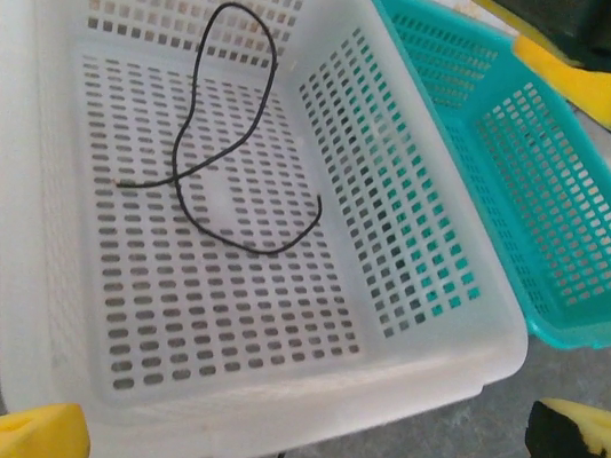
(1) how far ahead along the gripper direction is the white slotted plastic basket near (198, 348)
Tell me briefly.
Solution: About 0.146 m along the axis.
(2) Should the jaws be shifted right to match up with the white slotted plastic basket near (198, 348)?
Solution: Nope.
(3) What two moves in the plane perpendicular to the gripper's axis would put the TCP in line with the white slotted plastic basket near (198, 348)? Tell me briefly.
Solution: Move 0.063 m to the left and 0.092 m down.
